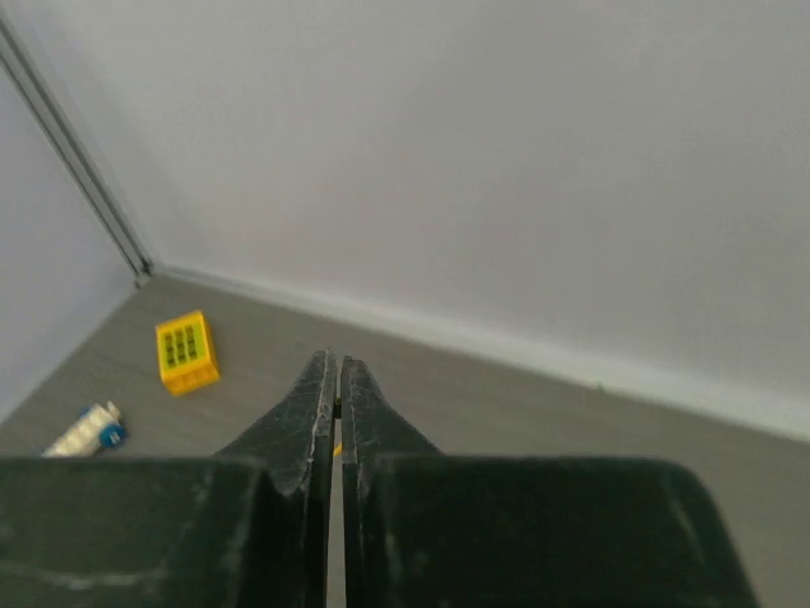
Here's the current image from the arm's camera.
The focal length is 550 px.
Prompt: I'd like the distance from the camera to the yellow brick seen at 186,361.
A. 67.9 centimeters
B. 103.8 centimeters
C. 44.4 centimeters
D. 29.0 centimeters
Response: A. 67.9 centimeters

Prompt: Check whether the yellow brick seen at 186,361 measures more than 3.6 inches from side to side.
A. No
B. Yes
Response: A. No

